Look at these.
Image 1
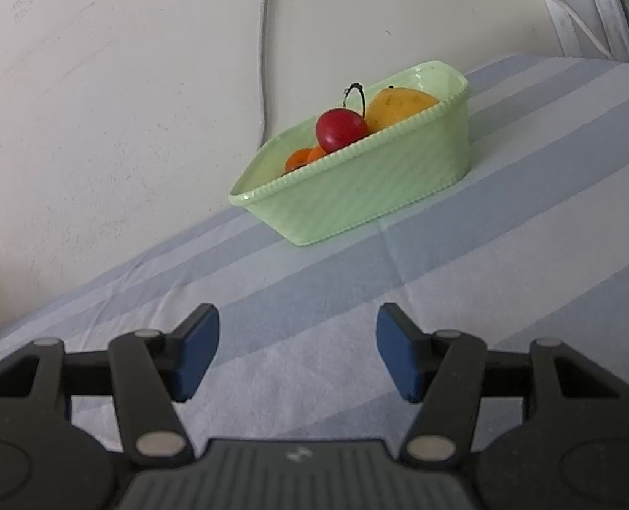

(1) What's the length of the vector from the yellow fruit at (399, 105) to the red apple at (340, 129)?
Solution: 3.9 cm
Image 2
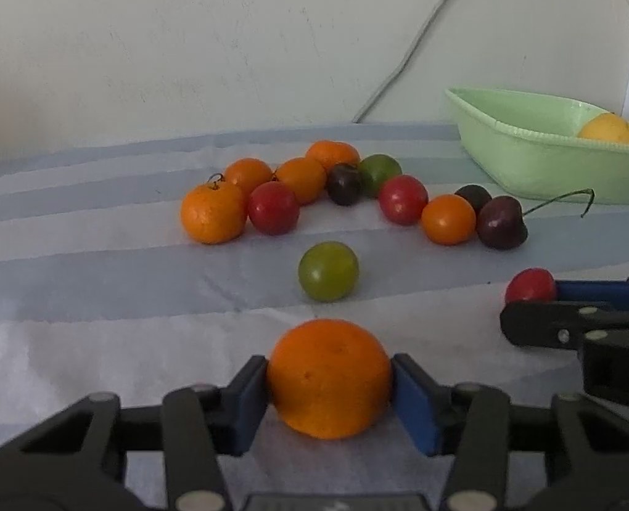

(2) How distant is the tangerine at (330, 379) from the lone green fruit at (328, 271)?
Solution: 7.4 cm
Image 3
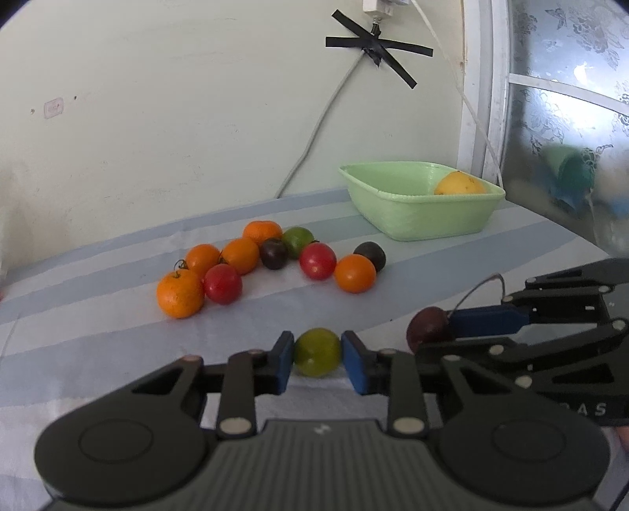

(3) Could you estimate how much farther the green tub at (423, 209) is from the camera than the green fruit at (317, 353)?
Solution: 12.0 cm
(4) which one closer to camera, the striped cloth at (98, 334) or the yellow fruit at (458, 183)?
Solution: The striped cloth
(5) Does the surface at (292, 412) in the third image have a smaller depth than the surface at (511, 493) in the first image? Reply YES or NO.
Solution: NO
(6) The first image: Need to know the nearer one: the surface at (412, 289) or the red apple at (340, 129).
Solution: The surface at (412, 289)
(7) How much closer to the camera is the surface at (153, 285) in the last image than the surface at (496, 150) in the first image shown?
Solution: 4.0 cm
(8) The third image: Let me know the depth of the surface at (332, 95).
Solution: 39.9 cm
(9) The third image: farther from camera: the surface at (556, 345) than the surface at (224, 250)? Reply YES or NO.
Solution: NO
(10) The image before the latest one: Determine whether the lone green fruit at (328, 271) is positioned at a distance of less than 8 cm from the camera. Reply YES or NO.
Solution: NO
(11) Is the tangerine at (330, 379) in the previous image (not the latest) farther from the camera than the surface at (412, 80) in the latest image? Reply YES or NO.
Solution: NO
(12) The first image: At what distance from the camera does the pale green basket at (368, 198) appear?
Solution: 27.0 cm
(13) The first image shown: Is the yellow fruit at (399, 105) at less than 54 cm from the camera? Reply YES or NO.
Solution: YES
